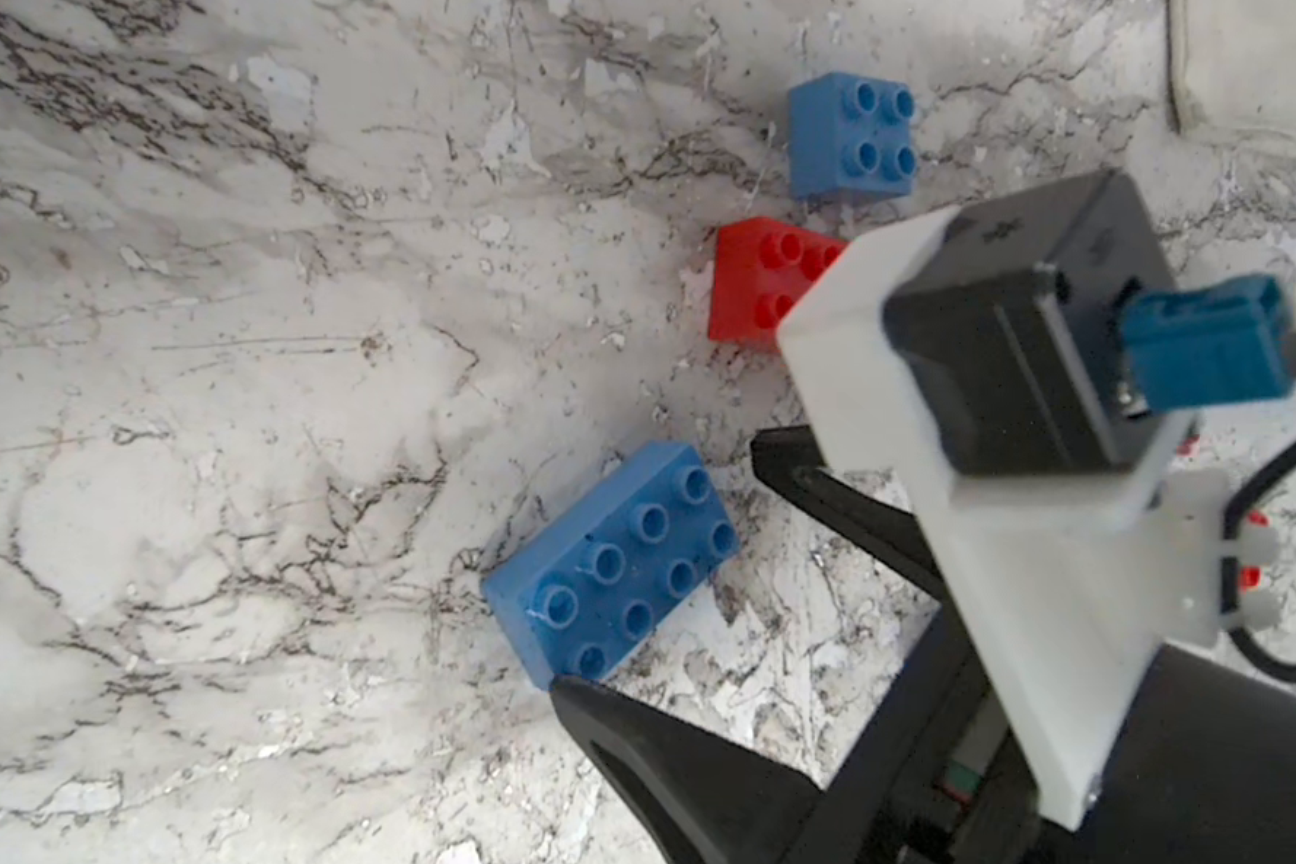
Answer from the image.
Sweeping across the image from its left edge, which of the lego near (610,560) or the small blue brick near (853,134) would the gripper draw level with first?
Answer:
the lego
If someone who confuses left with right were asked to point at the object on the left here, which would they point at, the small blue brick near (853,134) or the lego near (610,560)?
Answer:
the small blue brick
